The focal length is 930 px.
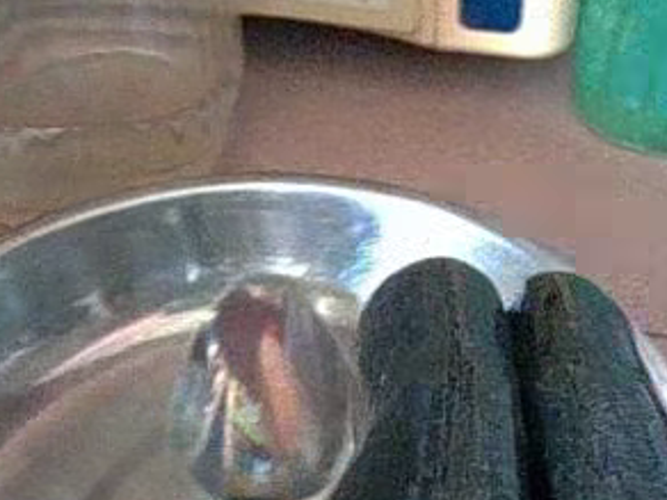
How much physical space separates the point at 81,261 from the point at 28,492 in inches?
2.00

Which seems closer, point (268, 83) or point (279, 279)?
point (279, 279)

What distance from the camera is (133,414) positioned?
20.6cm

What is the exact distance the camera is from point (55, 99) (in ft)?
0.855

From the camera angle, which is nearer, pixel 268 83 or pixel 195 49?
pixel 195 49

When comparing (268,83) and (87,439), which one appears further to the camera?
(268,83)

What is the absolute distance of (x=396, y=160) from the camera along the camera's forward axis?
269 millimetres

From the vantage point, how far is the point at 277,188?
8.52 inches

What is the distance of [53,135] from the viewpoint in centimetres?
26.1

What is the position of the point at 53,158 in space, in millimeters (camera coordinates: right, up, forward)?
(-76, 25, 261)

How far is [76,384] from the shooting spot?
0.210m

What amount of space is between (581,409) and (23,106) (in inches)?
8.59

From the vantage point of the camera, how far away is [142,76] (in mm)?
265

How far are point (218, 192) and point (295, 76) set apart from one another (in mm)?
99

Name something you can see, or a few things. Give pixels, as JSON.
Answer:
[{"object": "spoon", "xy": [252, 393]}]

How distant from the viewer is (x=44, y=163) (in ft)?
0.854

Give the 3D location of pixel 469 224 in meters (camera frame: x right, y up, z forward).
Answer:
(0.031, 0.006, 0.210)

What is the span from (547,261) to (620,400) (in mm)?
136
